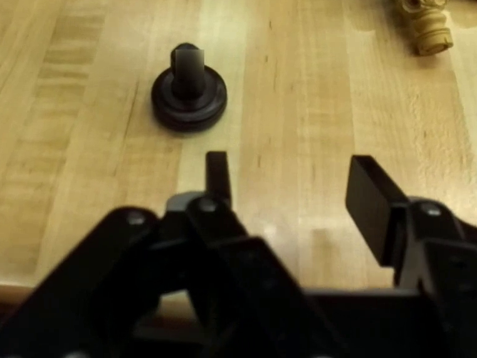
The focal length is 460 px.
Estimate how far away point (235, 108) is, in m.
0.225
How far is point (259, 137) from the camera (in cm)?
21.6
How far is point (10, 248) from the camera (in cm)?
19.2
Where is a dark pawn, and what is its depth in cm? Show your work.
Position in the image: (188, 90)
Endpoints: (159, 74), (223, 111)
Span in the image = sqrt((223 - 159)^2 + (111 - 74)^2) = 74 px
Real span: about 3.5 cm
Depth = focal length * real span / span in the image = 460 * 3.5 / 74 = 21.8 cm
